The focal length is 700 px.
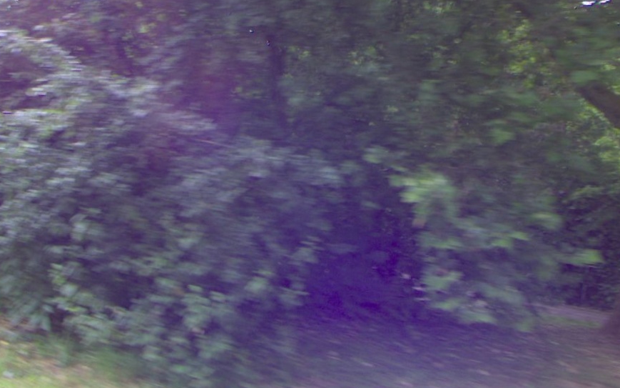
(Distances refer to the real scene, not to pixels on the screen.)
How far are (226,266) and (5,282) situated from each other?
2292 millimetres

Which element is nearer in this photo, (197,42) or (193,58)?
(193,58)

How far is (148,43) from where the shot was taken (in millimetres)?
7904

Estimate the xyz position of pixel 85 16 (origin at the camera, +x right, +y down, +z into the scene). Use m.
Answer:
(-1.99, -1.51, 6.10)

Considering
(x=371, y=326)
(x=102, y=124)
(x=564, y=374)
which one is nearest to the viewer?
(x=102, y=124)

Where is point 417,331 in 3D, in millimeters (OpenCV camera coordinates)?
(1270, 1612, 8666)

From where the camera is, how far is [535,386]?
6709mm

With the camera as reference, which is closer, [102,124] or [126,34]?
[102,124]

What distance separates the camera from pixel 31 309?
19.1 ft

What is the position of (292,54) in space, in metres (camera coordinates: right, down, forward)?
(-0.21, -1.45, 7.71)

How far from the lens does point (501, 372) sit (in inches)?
277

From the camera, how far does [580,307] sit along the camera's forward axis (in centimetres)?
1829

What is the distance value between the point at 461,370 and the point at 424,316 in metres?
2.94

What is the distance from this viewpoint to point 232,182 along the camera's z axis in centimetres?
536

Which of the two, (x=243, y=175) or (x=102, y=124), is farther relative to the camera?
(x=243, y=175)

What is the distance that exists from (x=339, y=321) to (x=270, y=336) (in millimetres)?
1423

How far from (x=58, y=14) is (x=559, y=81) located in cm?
506

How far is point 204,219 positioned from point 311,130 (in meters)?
4.14

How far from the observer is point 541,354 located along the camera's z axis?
832 cm

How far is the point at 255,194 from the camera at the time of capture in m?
6.15

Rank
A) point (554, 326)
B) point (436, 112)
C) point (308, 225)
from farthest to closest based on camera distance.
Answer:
1. point (554, 326)
2. point (436, 112)
3. point (308, 225)

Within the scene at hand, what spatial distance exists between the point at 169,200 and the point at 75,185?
76 cm

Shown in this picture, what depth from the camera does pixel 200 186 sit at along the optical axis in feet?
16.8
